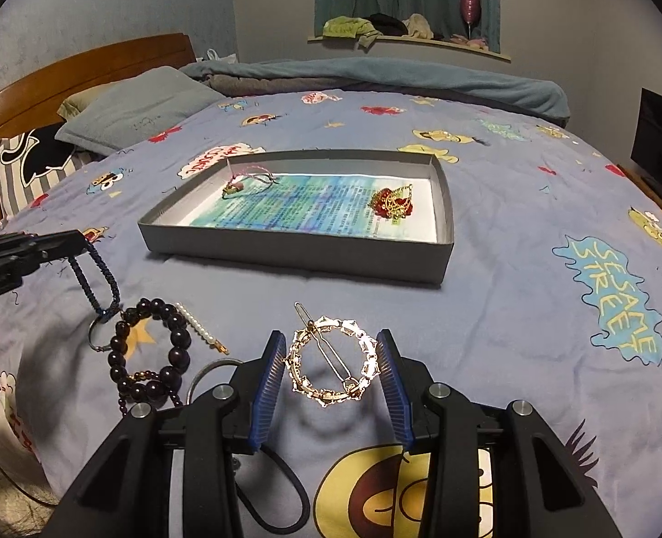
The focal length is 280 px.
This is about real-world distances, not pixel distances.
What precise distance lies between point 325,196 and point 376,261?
0.481ft

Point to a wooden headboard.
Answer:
(81, 69)

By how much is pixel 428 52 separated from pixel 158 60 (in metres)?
1.884

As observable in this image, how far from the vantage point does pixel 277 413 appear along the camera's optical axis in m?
0.134

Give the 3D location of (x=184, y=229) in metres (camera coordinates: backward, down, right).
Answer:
(-0.218, -0.034, -0.127)

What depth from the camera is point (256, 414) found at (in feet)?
0.225

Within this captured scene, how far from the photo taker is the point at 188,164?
1.494 feet

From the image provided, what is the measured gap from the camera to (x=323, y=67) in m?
0.972

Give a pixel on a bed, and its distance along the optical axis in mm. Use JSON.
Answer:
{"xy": [491, 291], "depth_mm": 182}

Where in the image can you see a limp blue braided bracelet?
(94, 277)

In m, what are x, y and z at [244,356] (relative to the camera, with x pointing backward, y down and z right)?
(-0.161, 0.053, -0.053)

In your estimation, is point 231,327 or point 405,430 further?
point 231,327

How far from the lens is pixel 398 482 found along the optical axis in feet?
0.339

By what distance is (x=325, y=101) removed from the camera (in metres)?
0.816

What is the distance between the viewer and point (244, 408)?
0.070 metres

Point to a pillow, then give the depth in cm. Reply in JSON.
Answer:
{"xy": [140, 104], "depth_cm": 73.2}

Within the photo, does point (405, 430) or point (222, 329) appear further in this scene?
point (222, 329)

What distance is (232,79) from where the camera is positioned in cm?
104.3

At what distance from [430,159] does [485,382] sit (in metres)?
0.266

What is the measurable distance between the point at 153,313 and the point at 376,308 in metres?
0.170

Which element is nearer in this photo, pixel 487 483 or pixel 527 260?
pixel 487 483
